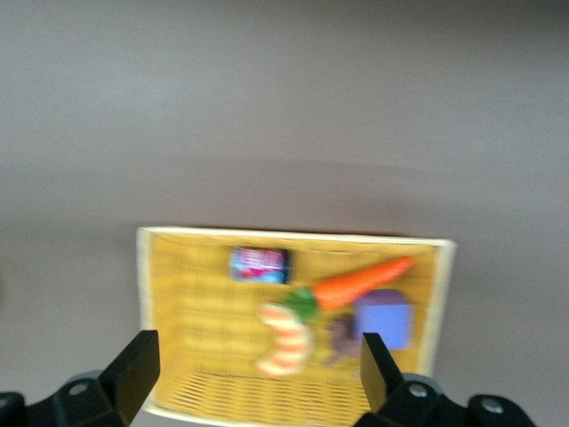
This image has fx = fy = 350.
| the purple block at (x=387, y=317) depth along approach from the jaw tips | 28 cm |
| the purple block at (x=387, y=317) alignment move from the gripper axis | Right by 15 cm / down by 11 cm |
